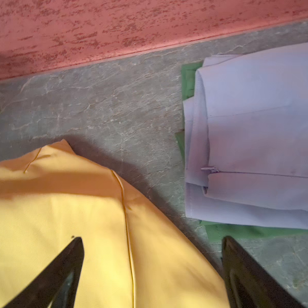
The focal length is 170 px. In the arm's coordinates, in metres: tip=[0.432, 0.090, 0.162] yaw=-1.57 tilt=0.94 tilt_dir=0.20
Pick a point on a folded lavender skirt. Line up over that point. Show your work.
Folded lavender skirt: at (292, 133)
Going straight down, the gripper lands at: (176, 244)
Error right in the image ≈ 0.136 m
Error up in the image ≈ 0.104 m
Image right, in the arm's axes = (cos(yaw), sin(yaw)) = (cos(-1.57), sin(-1.57)) = (0.001, -1.000)
Image up, in the arm's axes = (-sin(yaw), cos(yaw)) = (1.000, 0.001)
Move = error right × image right + error up × image up = 0.136 × (0.001, -1.000) + 0.104 × (1.000, 0.001) = (0.104, -0.136) m
New position = tip + move = (0.432, 0.090) + (0.104, -0.136) = (0.536, -0.046) m
Length of the move = √(0.104² + (-0.136)²) = 0.171 m
Already lined up (within 0.02 m)? 0.171 ≥ 0.02, so no
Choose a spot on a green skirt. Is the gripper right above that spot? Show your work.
Green skirt: at (239, 231)
Going straight down, the gripper lands at: (176, 244)
Error right in the image ≈ 0.074 m
Error up in the image ≈ 0.014 m
Image right, in the arm's axes = (cos(yaw), sin(yaw)) = (cos(-1.57), sin(-1.57)) = (0.001, -1.000)
Image up, in the arm's axes = (-sin(yaw), cos(yaw)) = (1.000, 0.001)
Move = error right × image right + error up × image up = 0.074 × (0.001, -1.000) + 0.014 × (1.000, 0.001) = (0.014, -0.074) m
New position = tip + move = (0.432, 0.090) + (0.014, -0.074) = (0.446, 0.016) m
Length of the move = √(0.014² + (-0.074)²) = 0.075 m
Lined up (within 0.02 m)? 0.075 ≥ 0.02, so no
